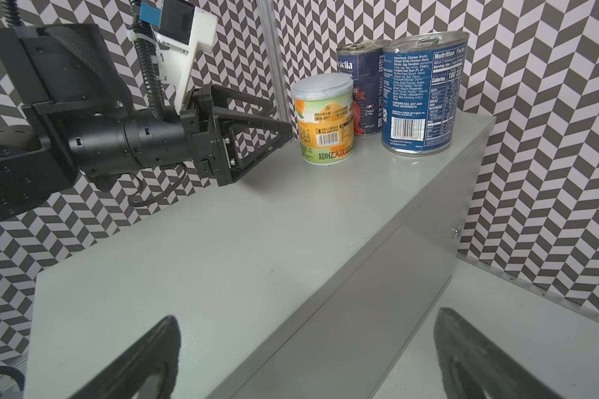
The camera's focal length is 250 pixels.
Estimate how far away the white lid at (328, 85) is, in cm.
28.2
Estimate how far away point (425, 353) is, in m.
0.45
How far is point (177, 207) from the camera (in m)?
0.29
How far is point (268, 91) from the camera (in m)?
0.81
